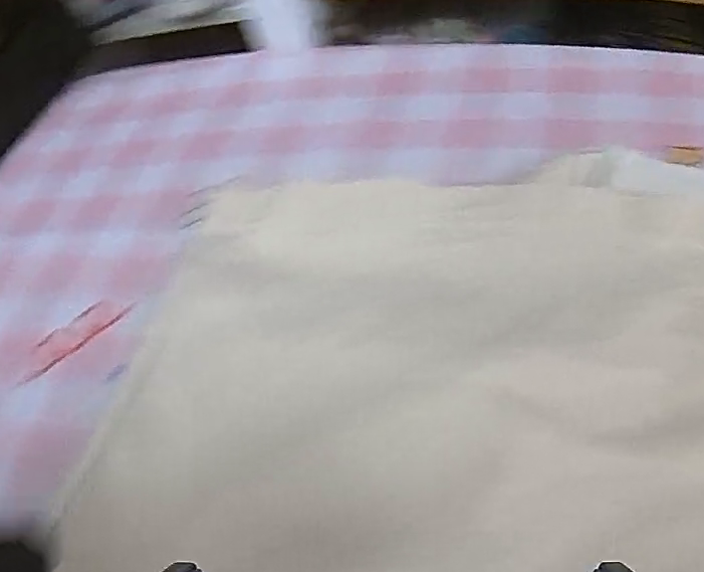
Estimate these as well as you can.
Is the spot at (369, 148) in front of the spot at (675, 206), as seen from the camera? no
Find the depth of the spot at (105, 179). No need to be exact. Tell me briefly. About 17 in.
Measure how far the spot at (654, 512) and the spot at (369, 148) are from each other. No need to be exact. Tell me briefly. It's about 9 in.
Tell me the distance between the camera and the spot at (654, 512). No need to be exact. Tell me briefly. Roughly 9 in from the viewpoint.
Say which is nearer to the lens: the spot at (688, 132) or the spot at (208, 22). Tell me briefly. Going with the spot at (688, 132).
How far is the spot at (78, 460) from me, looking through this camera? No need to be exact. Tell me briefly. Roughly 12 in from the viewpoint.
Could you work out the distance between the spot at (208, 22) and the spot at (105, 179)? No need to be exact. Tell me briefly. Just about 6 in.
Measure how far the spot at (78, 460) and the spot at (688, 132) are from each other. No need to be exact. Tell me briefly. Around 13 in.
